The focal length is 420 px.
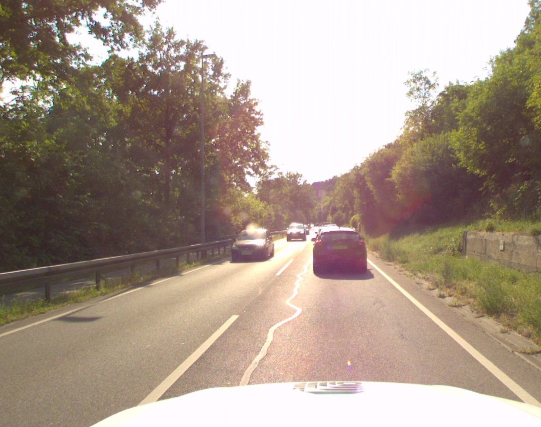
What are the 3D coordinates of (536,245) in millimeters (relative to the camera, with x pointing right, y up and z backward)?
(6094, -716, -8907)

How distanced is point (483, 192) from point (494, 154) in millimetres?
5093

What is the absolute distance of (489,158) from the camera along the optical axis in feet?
55.6

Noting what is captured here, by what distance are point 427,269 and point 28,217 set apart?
478 inches

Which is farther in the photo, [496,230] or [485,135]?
[485,135]

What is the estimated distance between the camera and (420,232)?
2445cm

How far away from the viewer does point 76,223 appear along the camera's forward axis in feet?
54.0

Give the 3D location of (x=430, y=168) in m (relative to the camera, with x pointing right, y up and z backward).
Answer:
(9.52, 2.64, -23.96)

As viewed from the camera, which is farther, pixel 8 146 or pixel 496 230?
pixel 8 146

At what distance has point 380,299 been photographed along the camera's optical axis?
8.32 m

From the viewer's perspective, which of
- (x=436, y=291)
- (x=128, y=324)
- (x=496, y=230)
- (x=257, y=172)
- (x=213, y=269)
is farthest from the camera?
(x=257, y=172)

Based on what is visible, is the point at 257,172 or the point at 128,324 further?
the point at 257,172

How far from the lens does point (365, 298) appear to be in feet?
28.2

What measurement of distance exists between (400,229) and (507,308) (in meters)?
25.4

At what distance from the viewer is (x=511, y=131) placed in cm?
1651

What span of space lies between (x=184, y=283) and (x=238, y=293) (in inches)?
114

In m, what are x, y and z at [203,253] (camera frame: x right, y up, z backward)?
(-3.29, -2.05, -22.34)

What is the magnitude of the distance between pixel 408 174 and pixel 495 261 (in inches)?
658

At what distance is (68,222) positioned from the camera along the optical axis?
52.7ft

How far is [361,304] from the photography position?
793cm

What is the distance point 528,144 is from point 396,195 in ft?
56.3

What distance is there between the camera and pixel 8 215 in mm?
12871

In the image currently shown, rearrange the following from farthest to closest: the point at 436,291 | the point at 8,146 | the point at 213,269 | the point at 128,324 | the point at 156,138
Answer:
the point at 156,138, the point at 213,269, the point at 8,146, the point at 436,291, the point at 128,324
